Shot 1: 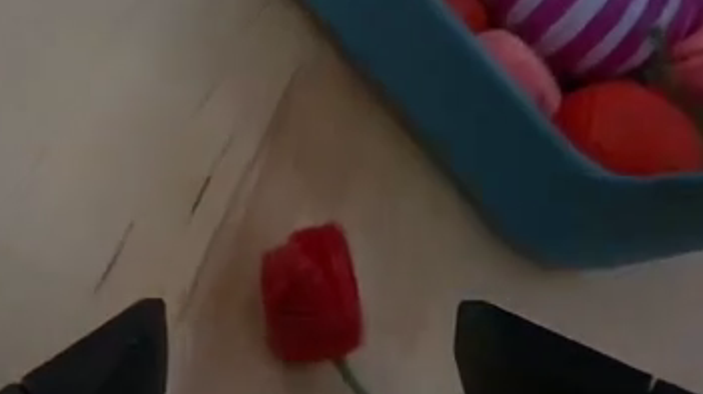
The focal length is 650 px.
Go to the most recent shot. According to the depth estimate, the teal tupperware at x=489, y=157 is 140 mm from the camera.
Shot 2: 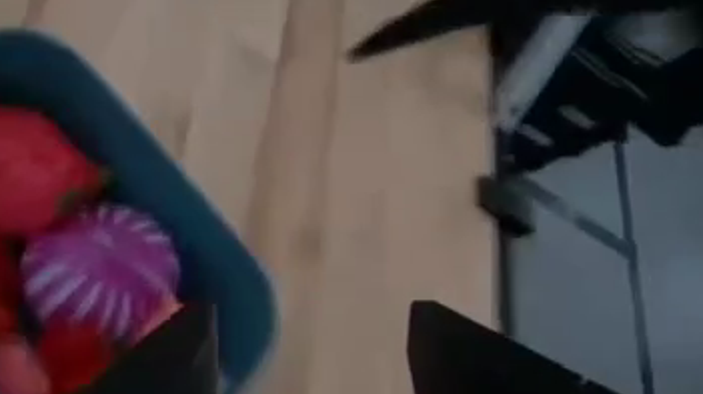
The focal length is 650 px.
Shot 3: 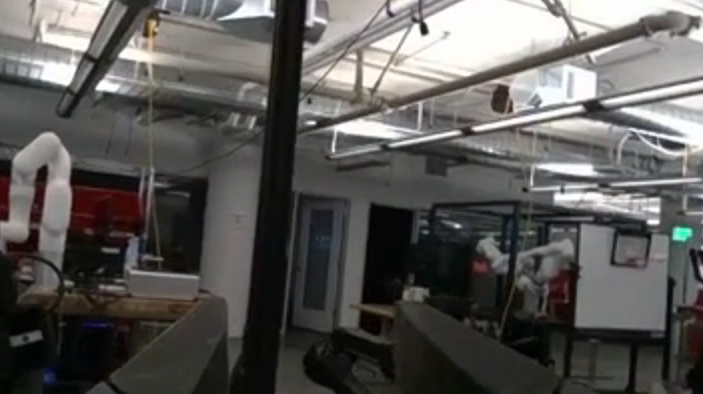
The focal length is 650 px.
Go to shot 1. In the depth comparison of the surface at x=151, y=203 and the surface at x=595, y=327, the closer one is the surface at x=151, y=203.
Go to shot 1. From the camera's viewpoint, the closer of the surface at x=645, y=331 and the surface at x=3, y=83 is the surface at x=3, y=83.
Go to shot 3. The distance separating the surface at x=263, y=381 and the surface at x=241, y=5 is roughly 3585 mm.
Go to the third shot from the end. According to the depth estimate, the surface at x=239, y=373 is 123 mm from the camera.
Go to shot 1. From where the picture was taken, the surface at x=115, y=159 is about 130 mm away.
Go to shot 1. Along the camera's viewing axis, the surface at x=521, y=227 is 146 mm out.
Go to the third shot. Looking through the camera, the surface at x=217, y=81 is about 5189 mm away.
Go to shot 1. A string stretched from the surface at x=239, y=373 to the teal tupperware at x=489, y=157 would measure 67 mm.
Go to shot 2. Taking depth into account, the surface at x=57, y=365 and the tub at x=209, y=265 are 71 mm apart.
